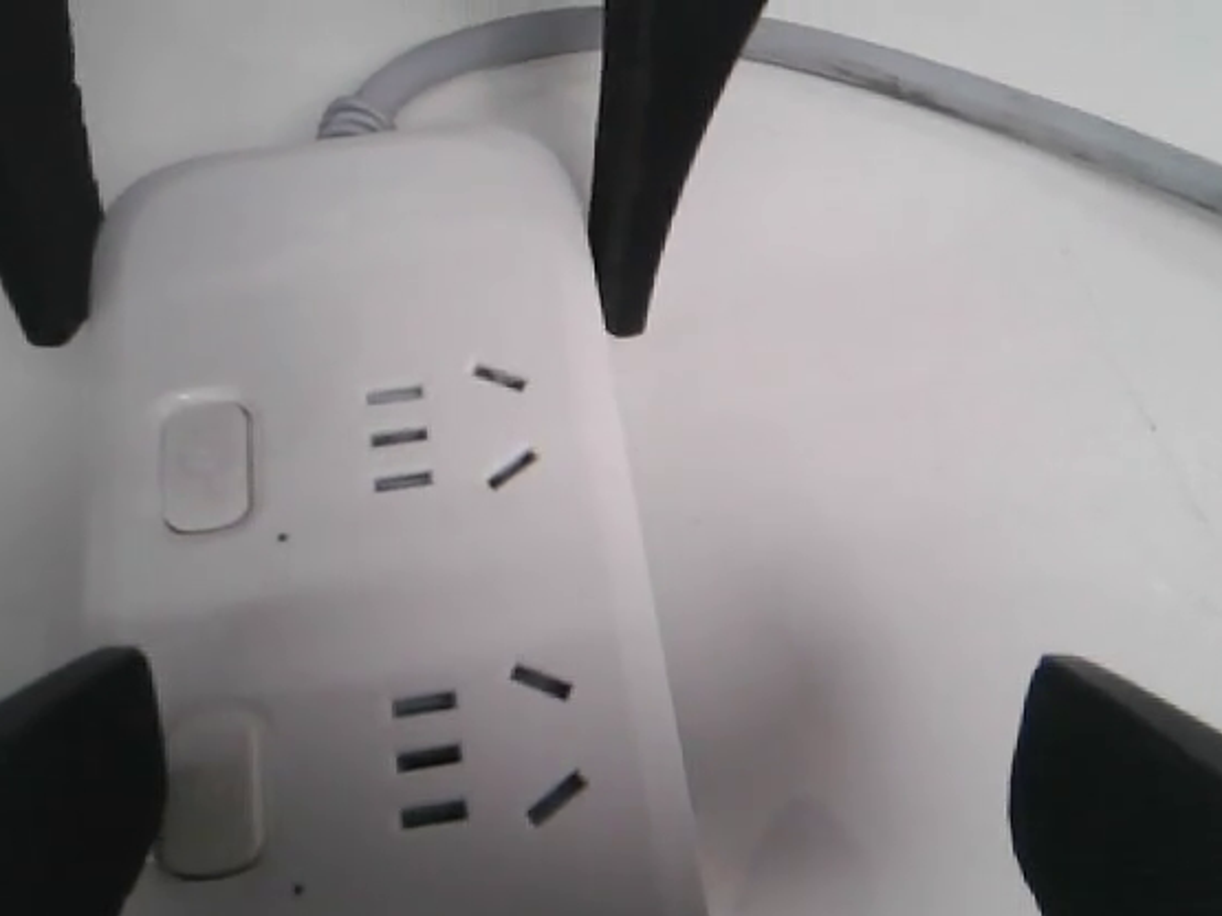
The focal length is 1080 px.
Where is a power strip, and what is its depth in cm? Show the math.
Position in the image: (364, 533)
Endpoints: (86, 594), (648, 594)
Size in the image = 648 - 86 = 562 px
Real size ≈ 6.6 cm
Distance from the camera = focal length * real size / size in the image = 1080 * 6.6 / 562 = 12.7 cm
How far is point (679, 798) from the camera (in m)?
0.12
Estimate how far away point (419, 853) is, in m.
0.12
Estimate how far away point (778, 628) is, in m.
0.16
